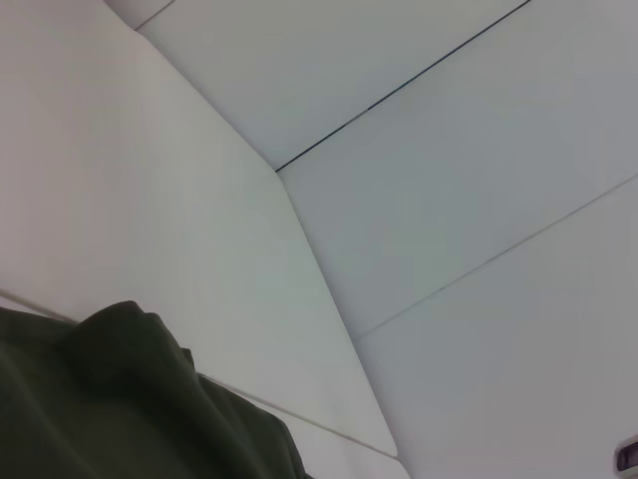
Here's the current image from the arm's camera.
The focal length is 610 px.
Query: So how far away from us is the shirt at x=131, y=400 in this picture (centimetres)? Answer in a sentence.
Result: In camera coordinates, the shirt at x=131, y=400 has a depth of 35.0 centimetres.
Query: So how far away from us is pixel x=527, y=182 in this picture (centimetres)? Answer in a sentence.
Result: Pixel x=527, y=182 has a depth from the camera of 92.7 centimetres.
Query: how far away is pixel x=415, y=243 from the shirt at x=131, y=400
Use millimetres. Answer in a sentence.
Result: The Euclidean distance from the shirt at x=131, y=400 to pixel x=415, y=243 measures 694 millimetres.
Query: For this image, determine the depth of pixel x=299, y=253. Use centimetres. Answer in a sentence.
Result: The distance between the lens and pixel x=299, y=253 is 97.5 centimetres.
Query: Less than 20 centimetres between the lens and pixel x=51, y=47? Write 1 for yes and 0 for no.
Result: 0
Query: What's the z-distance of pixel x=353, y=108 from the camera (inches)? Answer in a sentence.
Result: In this image, the depth of pixel x=353, y=108 is roughly 43.4 inches.
